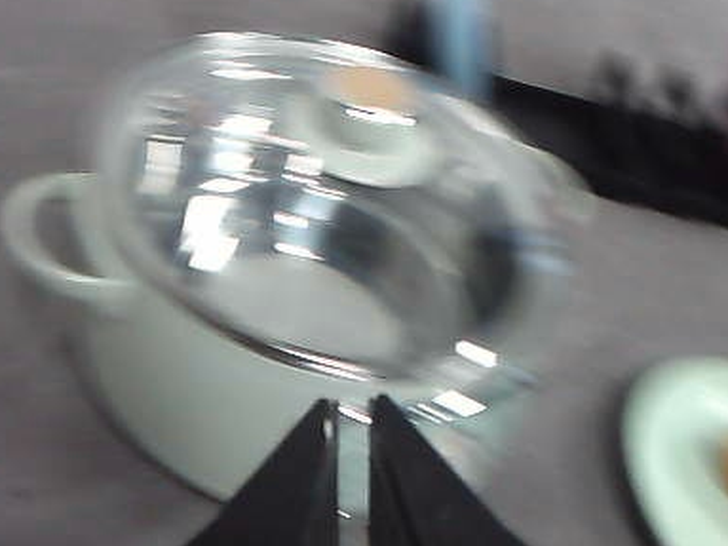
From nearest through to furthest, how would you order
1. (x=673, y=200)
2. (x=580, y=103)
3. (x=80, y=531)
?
(x=80, y=531) < (x=673, y=200) < (x=580, y=103)

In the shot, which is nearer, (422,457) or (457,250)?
(422,457)

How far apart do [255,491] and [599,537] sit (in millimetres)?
442

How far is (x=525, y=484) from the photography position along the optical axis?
0.509 meters

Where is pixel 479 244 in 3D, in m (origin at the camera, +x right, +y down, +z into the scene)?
(0.069, -0.017, 0.509)

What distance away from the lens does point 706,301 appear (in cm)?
67.0

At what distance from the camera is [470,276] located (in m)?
0.518

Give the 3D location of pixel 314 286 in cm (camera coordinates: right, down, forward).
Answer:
(-3.1, 0.8, 54.2)

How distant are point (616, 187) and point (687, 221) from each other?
0.070 metres

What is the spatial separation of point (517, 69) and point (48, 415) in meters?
0.567

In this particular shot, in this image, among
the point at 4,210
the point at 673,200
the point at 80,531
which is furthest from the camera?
the point at 673,200

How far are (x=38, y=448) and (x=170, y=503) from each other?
72mm

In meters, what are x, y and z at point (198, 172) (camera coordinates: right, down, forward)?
(-0.095, -0.058, 0.494)

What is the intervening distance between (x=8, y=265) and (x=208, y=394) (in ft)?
0.698

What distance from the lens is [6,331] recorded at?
487 millimetres

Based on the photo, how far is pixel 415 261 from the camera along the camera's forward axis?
0.542 m

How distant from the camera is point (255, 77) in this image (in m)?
0.491

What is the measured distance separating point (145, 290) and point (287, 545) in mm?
286

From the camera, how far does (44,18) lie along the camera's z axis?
2.269 ft

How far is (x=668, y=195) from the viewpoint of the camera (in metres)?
0.725

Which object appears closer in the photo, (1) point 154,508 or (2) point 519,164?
(1) point 154,508

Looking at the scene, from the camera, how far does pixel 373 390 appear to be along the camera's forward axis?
356 millimetres

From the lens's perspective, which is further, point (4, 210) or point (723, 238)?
point (723, 238)
